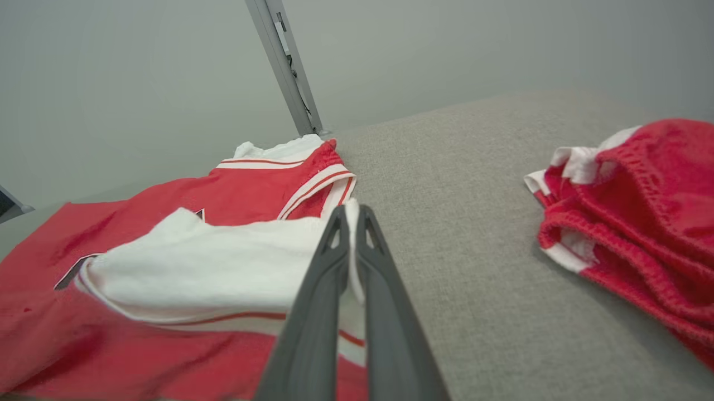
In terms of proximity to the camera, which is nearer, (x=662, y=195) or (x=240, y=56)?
(x=662, y=195)

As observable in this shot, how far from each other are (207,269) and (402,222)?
5.21 inches

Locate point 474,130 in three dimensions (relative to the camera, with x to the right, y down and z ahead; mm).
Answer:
(127, -72, 292)

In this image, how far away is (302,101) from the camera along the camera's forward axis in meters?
0.643

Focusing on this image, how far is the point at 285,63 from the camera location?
59.1 centimetres

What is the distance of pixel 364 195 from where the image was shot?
9.47 inches

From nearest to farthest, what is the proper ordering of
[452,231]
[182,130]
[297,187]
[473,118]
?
[452,231], [297,187], [473,118], [182,130]

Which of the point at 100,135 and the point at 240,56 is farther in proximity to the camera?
the point at 100,135

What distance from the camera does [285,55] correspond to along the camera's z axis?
23.00 inches

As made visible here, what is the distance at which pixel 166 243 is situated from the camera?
0.437 feet

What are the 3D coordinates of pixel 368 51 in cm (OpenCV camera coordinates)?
(2.6, -30.8, 57.1)

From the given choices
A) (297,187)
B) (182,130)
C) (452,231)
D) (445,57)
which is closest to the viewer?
(452,231)

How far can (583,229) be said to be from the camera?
0.138 m

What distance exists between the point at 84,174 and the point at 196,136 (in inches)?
15.69

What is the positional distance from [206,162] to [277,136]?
21.4cm

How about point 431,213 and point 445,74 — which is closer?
point 431,213

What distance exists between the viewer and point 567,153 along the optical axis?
179 millimetres

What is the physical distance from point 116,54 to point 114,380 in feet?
2.302

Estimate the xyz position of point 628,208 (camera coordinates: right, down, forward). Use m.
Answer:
(0.144, 0.006, 0.139)

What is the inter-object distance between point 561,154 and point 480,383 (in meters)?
0.152

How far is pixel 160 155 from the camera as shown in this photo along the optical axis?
2.355 ft

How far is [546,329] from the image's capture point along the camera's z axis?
0.133 m

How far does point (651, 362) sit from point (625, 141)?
114 mm
